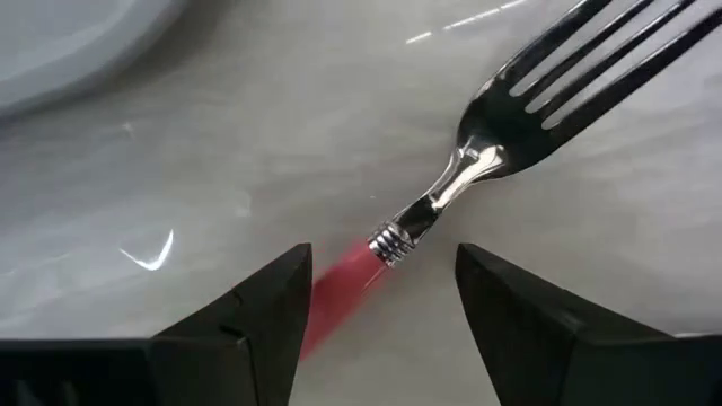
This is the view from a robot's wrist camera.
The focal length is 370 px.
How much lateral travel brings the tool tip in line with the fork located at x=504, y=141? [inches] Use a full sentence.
Compared with the fingertips, the fork located at x=504, y=141 sits off to the side by 1 in to the right.
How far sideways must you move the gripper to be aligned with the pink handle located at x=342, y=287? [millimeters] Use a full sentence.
Relative to the jaws, the side-to-side position of the pink handle located at x=342, y=287 is 16 mm to the left.
